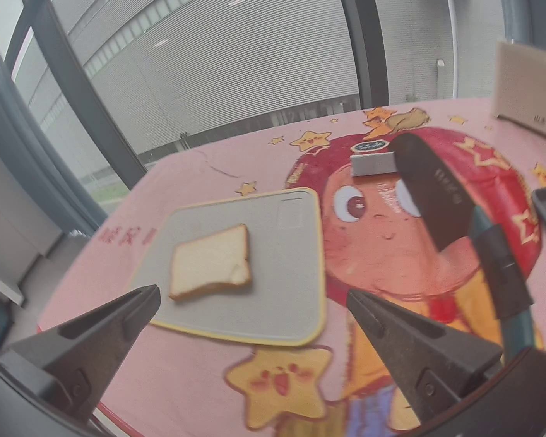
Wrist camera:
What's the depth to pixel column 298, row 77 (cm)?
71.4
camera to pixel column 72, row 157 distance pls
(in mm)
1223
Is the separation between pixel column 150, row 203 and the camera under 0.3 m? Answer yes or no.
no
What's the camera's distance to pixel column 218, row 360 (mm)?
161
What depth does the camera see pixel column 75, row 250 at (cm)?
172.5
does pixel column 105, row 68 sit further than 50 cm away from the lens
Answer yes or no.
yes
